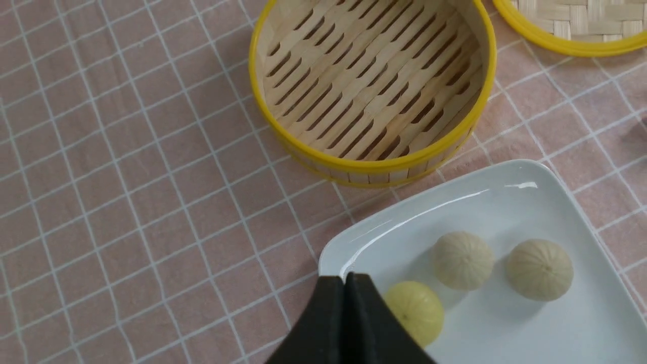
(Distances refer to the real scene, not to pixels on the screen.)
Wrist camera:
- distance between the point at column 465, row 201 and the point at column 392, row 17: 8 in.
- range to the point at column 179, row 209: 18 in.
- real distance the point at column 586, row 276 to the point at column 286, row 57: 14 in.
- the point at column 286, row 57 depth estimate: 18 in.
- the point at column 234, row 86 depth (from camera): 19 in.
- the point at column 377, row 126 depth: 17 in.
